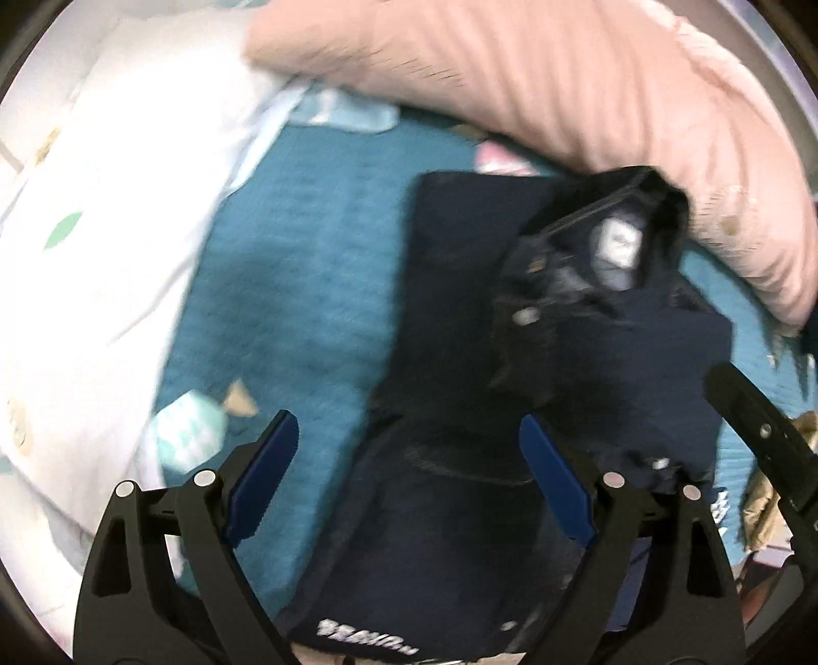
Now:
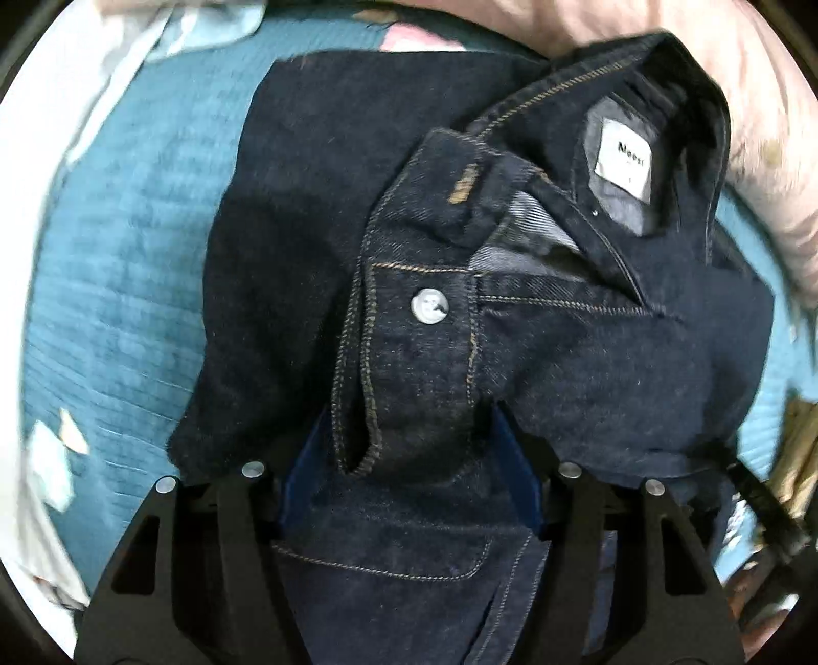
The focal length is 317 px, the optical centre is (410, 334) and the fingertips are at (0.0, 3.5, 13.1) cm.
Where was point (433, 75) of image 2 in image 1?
[515, 192]
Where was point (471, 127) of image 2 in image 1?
[538, 235]
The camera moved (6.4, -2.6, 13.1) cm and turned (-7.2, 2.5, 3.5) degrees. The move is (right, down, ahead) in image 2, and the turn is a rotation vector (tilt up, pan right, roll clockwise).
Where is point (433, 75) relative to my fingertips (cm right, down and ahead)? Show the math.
In image 1: (515, 192)
Lens distortion: too large to triangulate
Depth: about 14.2 cm
Right of the camera: about 1.4 cm
Down from the camera: about -15.5 cm
From the fingertips = (right, down, depth) - fingertips = (1.4, -15.5, 14.2) - (0.0, 3.5, 13.1) = (1.4, -19.0, 1.1) cm
Between the fingers? no
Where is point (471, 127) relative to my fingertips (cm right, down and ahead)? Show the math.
In image 1: (538, 235)
Lens distortion: too large to triangulate
Depth: about 13.6 cm
Right of the camera: about 3.1 cm
Down from the camera: about -10.7 cm
From the fingertips = (right, down, depth) - fingertips = (3.1, -10.7, 13.6) - (0.0, 3.5, 13.1) = (3.1, -14.2, 0.5) cm
Between the fingers? no
